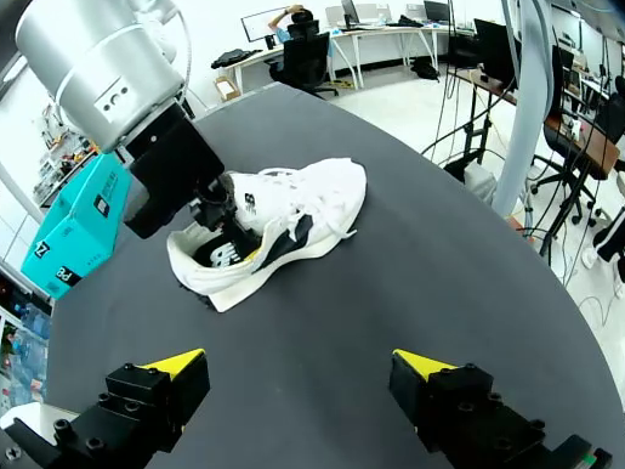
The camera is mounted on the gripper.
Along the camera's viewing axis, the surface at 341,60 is 297.3 cm out.
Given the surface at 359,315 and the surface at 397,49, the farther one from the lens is the surface at 397,49.
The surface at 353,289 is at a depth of 29.9 cm.
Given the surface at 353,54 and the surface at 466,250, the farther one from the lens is the surface at 353,54.
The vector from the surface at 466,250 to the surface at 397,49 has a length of 429.2 cm.
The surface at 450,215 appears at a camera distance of 33.8 cm.
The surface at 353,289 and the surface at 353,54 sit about 369.1 cm from each other.
